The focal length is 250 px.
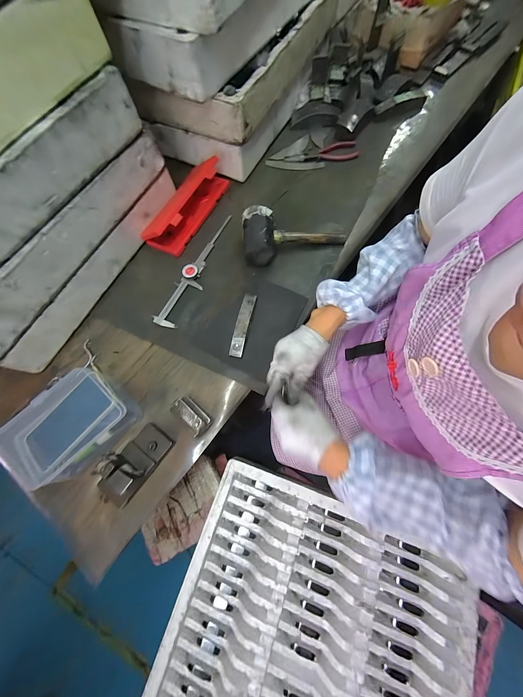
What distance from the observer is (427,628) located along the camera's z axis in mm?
475

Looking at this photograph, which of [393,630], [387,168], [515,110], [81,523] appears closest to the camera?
[515,110]

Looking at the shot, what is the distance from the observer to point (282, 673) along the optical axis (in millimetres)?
481

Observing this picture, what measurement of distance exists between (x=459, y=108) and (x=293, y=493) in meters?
1.16

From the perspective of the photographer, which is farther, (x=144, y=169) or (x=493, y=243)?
(x=144, y=169)

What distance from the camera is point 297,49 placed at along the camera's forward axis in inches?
23.82

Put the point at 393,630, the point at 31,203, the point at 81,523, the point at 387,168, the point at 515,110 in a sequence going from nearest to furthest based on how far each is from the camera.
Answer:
the point at 515,110 < the point at 31,203 < the point at 81,523 < the point at 393,630 < the point at 387,168

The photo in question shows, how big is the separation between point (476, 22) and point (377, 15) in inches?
18.54

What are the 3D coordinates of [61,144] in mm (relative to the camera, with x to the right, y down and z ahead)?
(-309, -316, 379)

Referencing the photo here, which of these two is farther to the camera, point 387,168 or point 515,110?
point 387,168

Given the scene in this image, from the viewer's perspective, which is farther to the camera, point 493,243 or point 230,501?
point 230,501

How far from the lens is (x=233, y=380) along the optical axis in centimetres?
50.0

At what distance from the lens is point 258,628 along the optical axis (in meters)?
0.48

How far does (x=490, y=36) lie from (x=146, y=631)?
262.3 centimetres

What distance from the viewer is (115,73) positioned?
0.40 m

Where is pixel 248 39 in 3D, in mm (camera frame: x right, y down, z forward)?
(-27, -626, 497)

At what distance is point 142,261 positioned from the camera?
0.59m

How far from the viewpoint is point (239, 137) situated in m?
0.56

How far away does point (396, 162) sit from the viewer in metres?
0.67

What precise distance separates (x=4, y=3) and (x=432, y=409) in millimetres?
679

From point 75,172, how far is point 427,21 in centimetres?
108.8

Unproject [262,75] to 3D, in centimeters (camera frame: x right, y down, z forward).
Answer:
(0.2, -58.2, 52.2)

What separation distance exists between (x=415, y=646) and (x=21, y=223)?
1031 millimetres
